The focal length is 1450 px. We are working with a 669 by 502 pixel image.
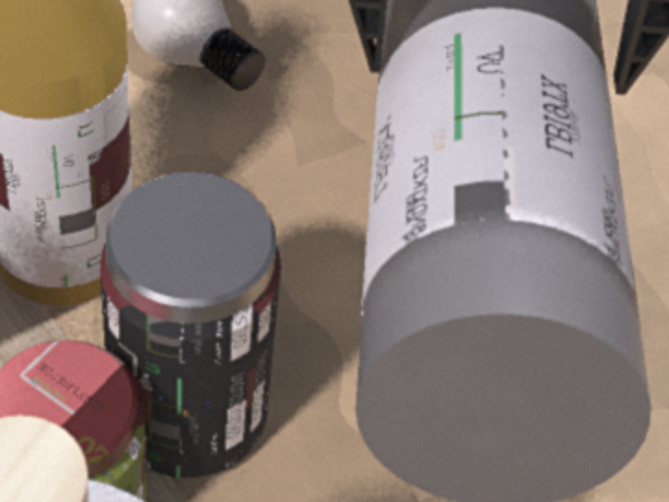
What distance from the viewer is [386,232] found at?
1.542 feet

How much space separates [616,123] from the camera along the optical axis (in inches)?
31.88

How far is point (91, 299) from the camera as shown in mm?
706

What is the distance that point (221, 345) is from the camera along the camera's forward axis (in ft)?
1.865

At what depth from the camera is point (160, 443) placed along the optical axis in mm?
625

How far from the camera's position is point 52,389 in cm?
56.1

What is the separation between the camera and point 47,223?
0.651 metres
